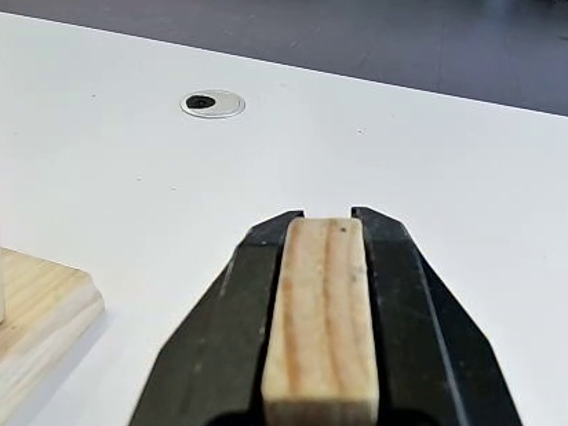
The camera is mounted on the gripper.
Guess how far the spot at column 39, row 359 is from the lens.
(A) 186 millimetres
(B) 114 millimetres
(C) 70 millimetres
(A) 186 millimetres
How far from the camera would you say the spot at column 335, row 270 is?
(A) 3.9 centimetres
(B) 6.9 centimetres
(B) 6.9 centimetres
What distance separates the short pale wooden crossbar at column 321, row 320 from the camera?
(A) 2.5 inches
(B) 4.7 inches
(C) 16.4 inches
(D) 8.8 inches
(A) 2.5 inches
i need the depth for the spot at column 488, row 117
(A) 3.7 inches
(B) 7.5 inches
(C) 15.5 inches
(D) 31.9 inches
(C) 15.5 inches
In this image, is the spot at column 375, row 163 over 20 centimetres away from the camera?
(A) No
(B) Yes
(B) Yes
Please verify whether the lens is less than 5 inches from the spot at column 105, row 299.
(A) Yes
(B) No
(B) No
